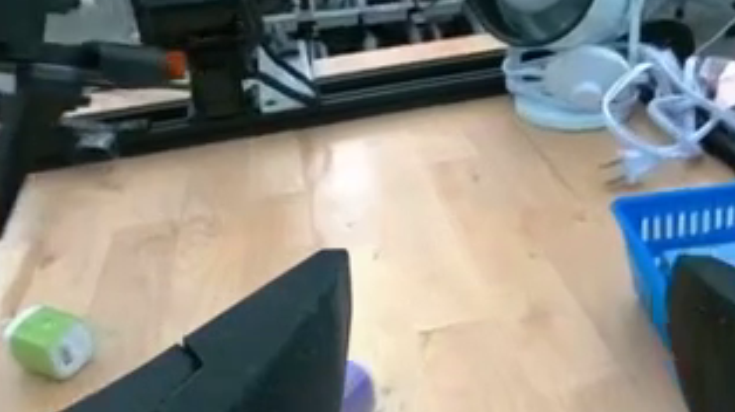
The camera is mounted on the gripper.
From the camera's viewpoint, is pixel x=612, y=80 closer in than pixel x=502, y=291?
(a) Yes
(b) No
b
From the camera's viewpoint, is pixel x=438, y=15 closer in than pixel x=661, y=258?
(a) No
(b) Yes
a
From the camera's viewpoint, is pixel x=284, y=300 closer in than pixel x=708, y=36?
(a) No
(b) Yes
b
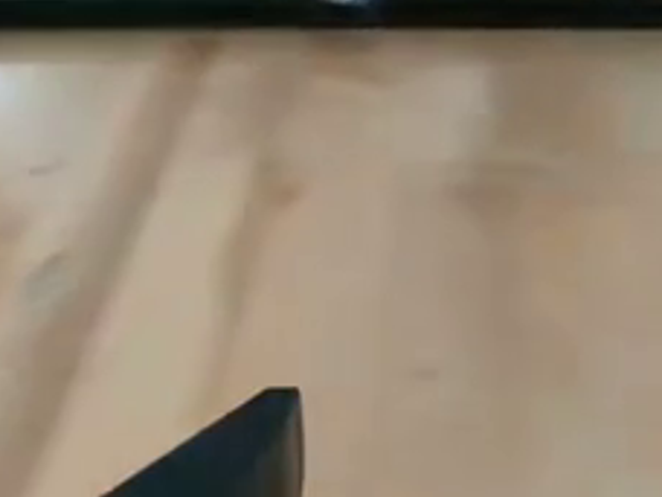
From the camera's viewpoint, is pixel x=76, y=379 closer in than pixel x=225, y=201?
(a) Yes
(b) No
a
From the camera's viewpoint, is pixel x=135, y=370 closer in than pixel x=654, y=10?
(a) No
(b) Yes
b
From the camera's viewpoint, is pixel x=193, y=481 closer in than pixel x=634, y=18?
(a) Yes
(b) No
a
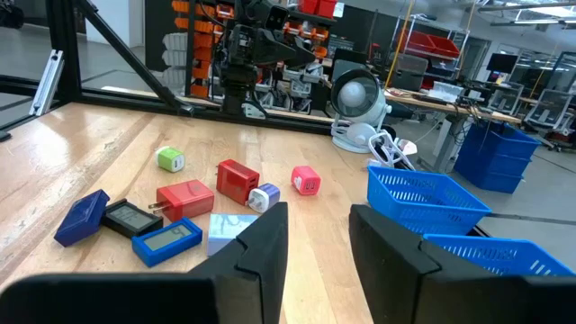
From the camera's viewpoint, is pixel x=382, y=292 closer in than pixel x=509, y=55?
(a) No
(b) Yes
b
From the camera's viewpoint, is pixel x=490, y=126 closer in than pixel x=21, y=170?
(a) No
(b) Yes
a
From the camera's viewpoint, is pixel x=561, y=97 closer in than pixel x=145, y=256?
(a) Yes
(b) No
b
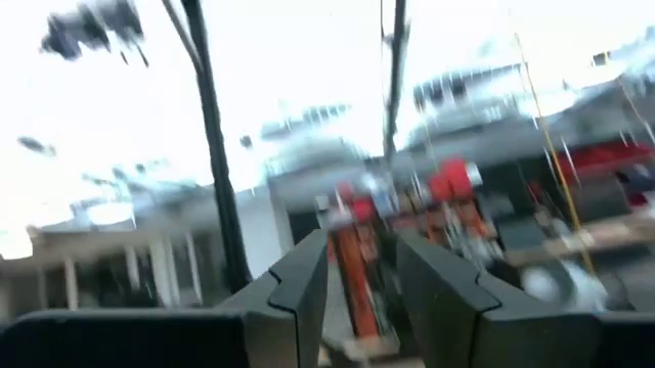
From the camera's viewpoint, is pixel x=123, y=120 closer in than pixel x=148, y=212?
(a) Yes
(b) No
a
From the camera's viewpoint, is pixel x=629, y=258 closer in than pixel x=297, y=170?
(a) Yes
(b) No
a
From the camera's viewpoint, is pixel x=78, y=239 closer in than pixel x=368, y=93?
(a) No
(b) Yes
a
